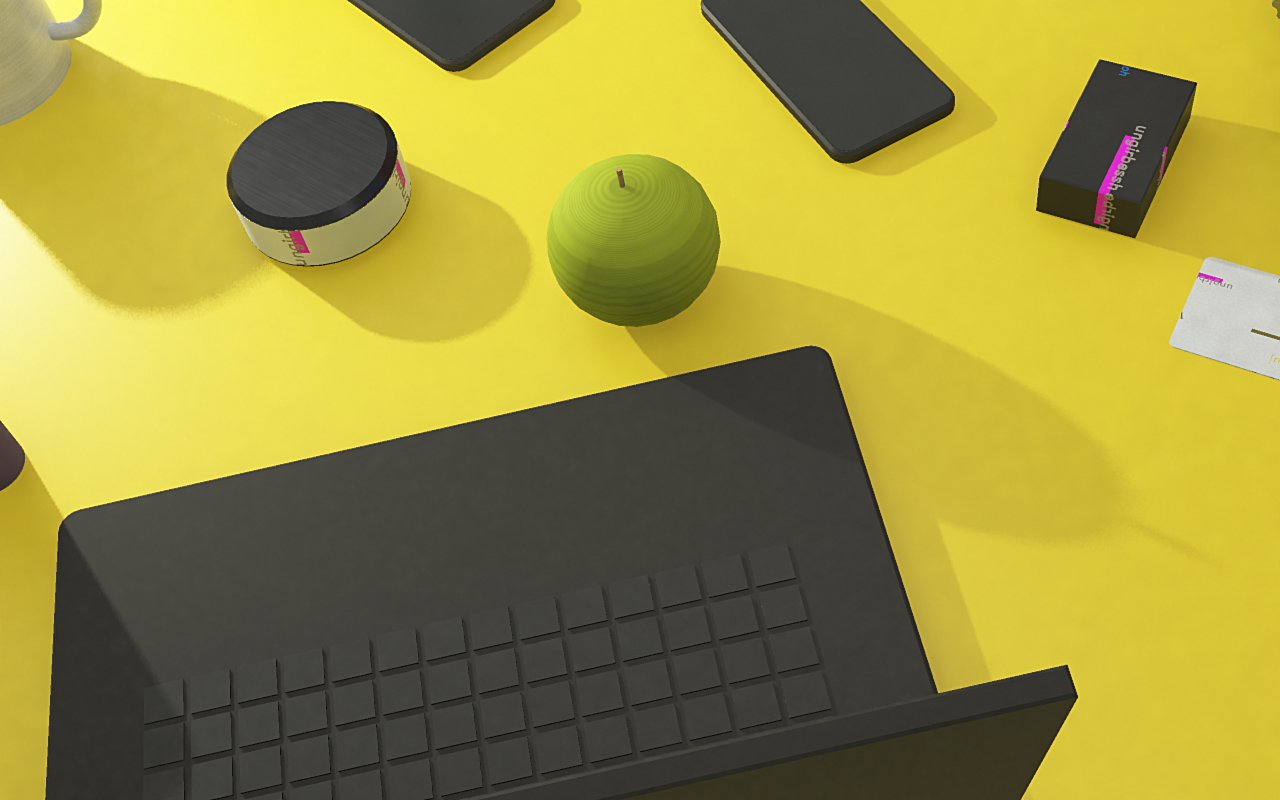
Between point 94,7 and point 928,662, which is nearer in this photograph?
point 928,662

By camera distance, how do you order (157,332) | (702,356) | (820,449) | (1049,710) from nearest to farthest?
(1049,710) → (820,449) → (702,356) → (157,332)

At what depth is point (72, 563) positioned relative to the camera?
0.68 m

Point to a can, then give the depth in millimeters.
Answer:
[319,183], 757 millimeters

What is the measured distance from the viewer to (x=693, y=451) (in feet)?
2.19

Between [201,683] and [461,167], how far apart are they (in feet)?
0.97

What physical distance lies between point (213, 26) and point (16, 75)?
0.11 metres

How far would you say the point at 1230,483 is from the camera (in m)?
0.64

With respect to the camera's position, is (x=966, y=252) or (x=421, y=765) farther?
(x=966, y=252)

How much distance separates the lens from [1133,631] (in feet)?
2.00

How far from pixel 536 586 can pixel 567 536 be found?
2.5 cm

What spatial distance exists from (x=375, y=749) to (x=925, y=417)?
0.27 metres

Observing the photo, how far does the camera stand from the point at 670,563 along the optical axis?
63.9 centimetres

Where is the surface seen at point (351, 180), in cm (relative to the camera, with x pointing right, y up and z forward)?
(-13.7, 10.4, 75.6)

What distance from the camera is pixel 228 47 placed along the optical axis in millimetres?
879

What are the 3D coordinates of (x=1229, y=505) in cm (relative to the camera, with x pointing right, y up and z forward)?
(23.5, -4.2, 63.4)

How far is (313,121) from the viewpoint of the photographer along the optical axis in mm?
783

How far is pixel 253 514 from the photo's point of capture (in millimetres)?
679
